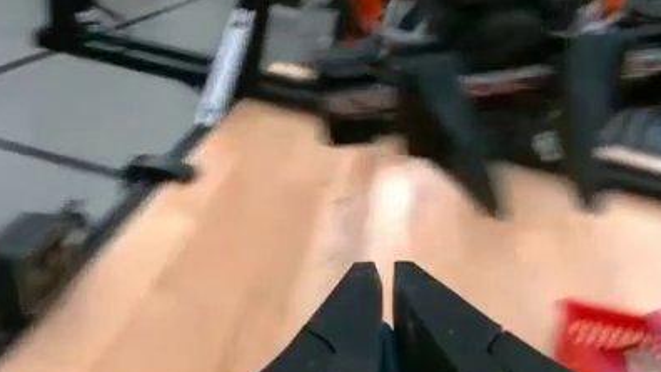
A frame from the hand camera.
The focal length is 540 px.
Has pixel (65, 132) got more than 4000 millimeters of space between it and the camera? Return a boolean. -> False
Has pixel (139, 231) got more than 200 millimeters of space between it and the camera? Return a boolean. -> True
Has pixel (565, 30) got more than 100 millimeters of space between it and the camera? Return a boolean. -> True
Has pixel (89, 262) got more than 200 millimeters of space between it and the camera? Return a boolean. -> True
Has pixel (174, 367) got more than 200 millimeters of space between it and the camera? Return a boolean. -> True
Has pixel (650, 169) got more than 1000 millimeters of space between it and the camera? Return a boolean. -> False
